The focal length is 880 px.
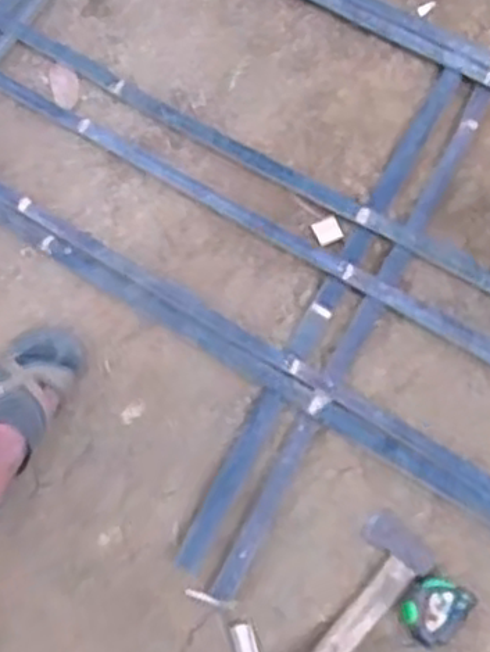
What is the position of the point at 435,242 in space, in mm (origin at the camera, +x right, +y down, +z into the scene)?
(276, -124, 1282)

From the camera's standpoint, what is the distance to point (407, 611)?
1.128m

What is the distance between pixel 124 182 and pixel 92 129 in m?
0.103

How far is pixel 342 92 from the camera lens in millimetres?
1367

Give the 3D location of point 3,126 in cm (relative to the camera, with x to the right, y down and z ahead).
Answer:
(-37.5, -30.8, 132.8)

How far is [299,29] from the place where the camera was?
1404mm

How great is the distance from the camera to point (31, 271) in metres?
1.266

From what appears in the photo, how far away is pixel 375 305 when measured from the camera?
1243mm

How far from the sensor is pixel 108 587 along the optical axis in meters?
1.160

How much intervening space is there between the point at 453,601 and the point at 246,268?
504 millimetres

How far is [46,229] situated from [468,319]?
614 mm

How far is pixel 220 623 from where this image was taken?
1.147 m

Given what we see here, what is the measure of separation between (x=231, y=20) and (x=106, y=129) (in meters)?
0.286

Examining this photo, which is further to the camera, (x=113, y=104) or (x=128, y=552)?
(x=113, y=104)

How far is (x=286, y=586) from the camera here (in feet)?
3.778

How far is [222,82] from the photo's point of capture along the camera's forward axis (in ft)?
4.510

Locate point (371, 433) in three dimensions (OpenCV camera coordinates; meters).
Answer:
(0.165, 0.137, 1.196)

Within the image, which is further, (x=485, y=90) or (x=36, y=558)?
(x=485, y=90)

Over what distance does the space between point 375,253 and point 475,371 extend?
0.692 feet

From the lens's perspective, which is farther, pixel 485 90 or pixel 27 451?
pixel 485 90

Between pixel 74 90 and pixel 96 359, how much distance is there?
0.445m
